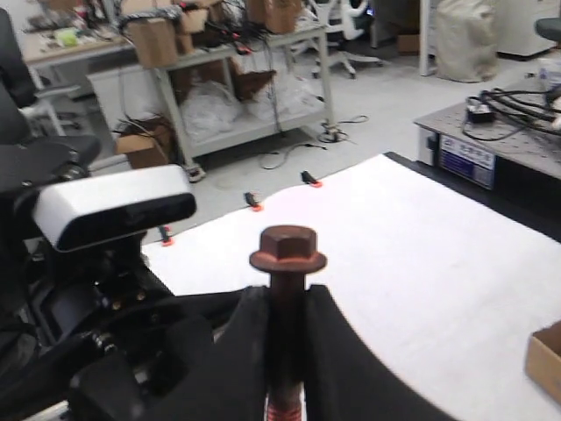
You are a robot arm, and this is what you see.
> Suppose the picture is rotated 270 degrees counterclockwise. Is the white cloth @ (444, 284) then in the bottom or top half?
bottom
> Sliding the camera sideways to get the brown cardboard box @ (152, 35) out of the shot quickest, which way should it move, right or left?
right
